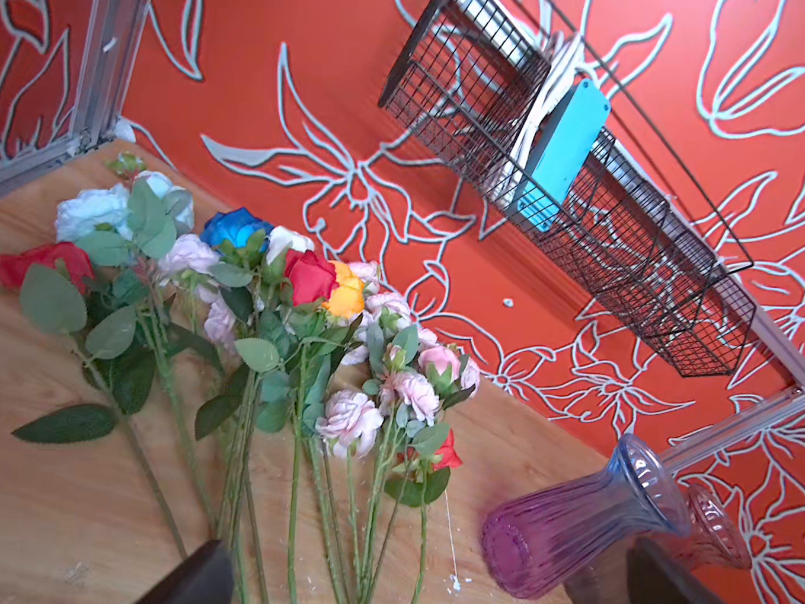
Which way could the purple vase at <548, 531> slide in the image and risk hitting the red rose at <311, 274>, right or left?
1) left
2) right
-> 1)
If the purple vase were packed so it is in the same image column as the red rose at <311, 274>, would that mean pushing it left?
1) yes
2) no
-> 1)
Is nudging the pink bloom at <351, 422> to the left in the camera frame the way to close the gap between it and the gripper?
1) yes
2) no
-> 2)
